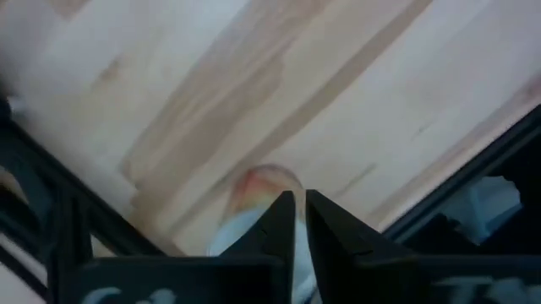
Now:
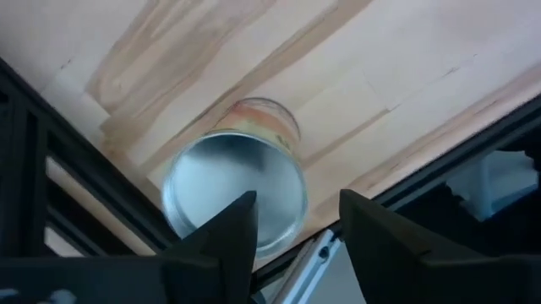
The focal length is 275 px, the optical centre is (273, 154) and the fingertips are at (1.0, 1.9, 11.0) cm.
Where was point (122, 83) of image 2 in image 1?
[148, 162]
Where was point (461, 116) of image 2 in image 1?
[433, 167]
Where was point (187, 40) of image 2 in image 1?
[204, 124]
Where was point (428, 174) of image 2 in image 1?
[423, 210]
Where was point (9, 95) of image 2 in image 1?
[57, 183]
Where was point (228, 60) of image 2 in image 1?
[239, 136]
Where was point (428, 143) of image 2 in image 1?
[412, 188]
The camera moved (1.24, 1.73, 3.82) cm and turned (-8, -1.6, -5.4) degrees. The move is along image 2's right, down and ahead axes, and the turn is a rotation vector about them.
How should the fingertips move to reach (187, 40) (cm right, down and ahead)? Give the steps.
Same point in image 1: (204, 124)
Lens distortion: small
Corrected for the turn = (204, 124) rotated by (8, 1.6, 5.4) degrees = (215, 78)
Parallax in y = 78 - 40 = 38 px
Pixels from centre = 78 - 154 = -76 px
Depth = (focal length * move down - pixels from centre * move ahead) / parallax = (275 * 1.73 - (-76) * 3.82) / 38 = (475.75 - (-290.32)) / 38 = 766.07 / 38 = 20.2 cm
Right of the camera = (x - centre x) * depth / focal length = (187 - 273) * 20.2 / 275 = -6.3 cm
Down from the camera = (y - centre y) * depth / focal length = (40 - 154) * 20.2 / 275 = -8.4 cm
Offset = (right, down, depth) - fingertips = (-6.3, -8.4, 20.2) - (1.0, 1.9, 11.0) = (-7.3, -10.3, 9.2) cm
Is that point where the fingertips would close? no
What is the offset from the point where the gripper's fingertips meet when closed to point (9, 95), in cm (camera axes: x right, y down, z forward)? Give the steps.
Same point in image 1: (57, 183)
Lens distortion: small
Corrected for the turn = (57, 183) rotated by (8, 1.6, 5.4) degrees = (69, 125)
Parallax in x = 69 - 9 = 60 px
Pixels from centre = 69 - 273 = -204 px
Depth = (focal length * move right - pixels from centre * move ahead) / parallax = (275 * 1.24 - (-204) * 3.82) / 60 = (341 - (-779.28)) / 60 = 1120.28 / 60 = 18.7 cm
Right of the camera: about -18.1 cm
Down from the camera: about -4.1 cm
Offset = (right, down, depth) - fingertips = (-18.1, -4.1, 18.7) - (1.0, 1.9, 11.0) = (-19.1, -6.0, 7.7) cm
Is that point where the fingertips would close? no
